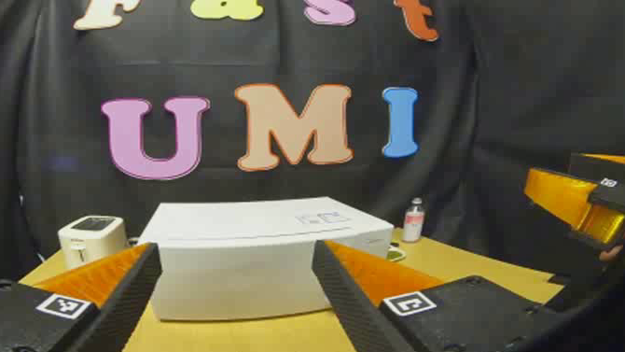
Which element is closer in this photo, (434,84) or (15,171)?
(15,171)

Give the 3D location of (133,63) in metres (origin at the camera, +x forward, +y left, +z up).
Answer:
(0.620, 0.458, 0.328)

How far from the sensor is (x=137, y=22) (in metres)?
0.604

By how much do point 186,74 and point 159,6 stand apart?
0.853 ft

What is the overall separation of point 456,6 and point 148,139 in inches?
45.09

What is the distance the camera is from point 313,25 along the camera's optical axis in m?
0.762

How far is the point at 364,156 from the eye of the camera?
840 millimetres

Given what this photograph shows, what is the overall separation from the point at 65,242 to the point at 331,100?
0.754 metres

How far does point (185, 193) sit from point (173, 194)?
1.28 inches

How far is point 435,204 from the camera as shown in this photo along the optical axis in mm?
850

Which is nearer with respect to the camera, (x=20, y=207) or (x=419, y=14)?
(x=20, y=207)

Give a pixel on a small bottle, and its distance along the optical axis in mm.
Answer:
[413,220], 773 mm

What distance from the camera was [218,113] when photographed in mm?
710

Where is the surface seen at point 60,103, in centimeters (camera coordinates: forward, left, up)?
(56.3, 66.9, 20.4)

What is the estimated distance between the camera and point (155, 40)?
630mm

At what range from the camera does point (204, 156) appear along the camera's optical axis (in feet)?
2.344

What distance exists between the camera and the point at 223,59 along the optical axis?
0.694 m

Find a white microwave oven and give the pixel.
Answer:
[254, 258]

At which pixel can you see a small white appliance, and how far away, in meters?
(90,239), 0.432 meters
